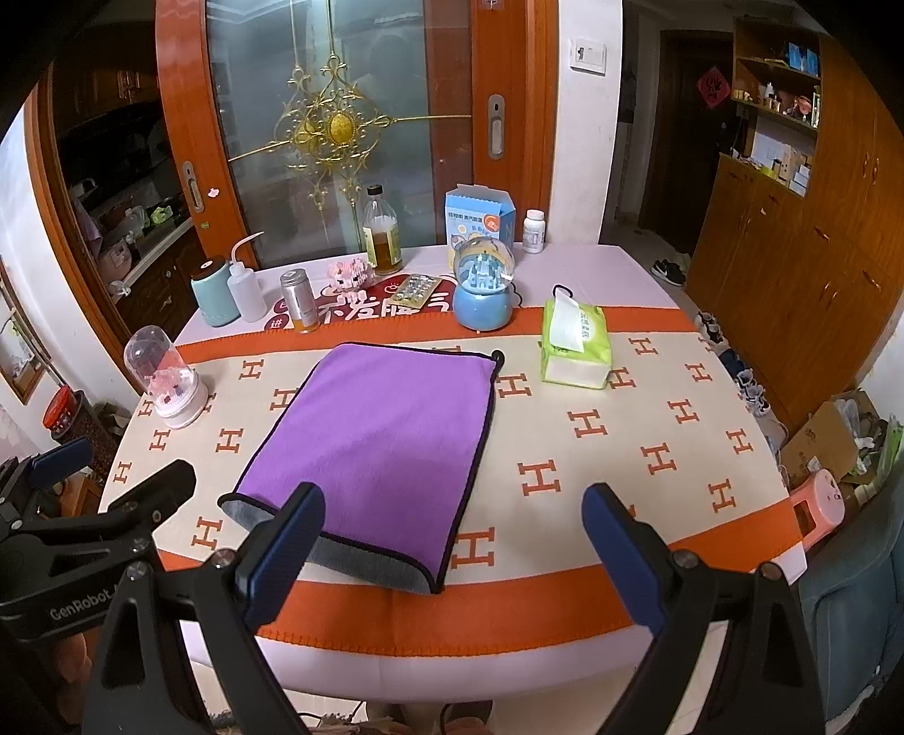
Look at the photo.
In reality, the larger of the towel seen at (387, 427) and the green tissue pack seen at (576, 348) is the towel.
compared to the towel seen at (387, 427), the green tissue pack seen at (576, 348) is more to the right in this shot.
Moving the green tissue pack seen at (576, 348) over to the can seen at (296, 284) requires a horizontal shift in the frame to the left.
